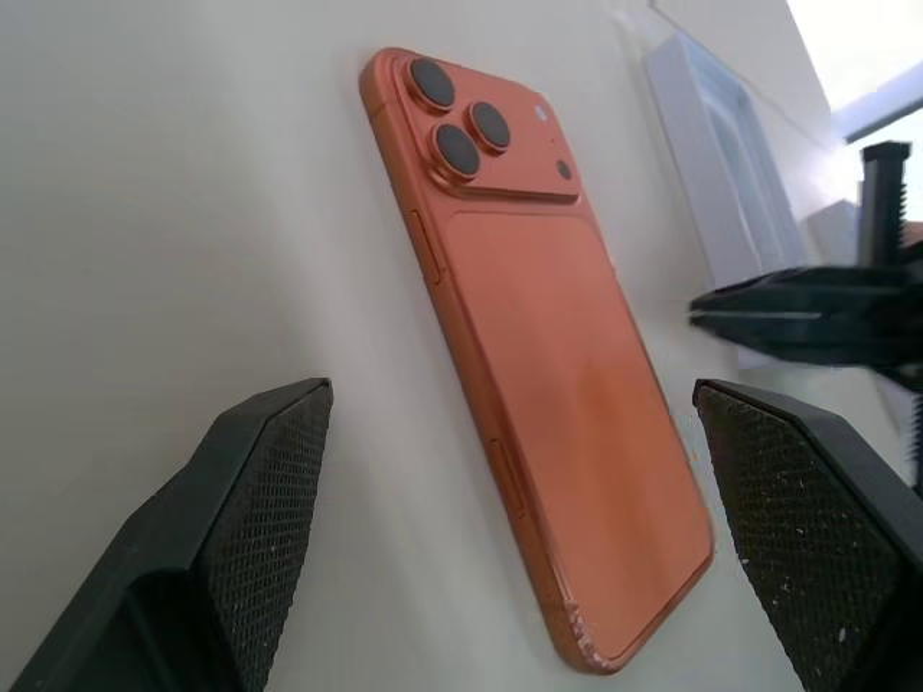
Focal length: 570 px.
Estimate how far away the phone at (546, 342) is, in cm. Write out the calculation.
True size ≈ 15.4 cm
Edge pixels: (447, 62), (650, 634)
Apparent size = √((650 - 447)² + (634 - 62)²) = 607 px
Distance from the camera = focal length × true size / apparent size = 570 × 15.4 / 607 = 14.5 cm
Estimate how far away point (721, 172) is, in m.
0.271
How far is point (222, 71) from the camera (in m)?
0.111
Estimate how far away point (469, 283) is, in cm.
12.9
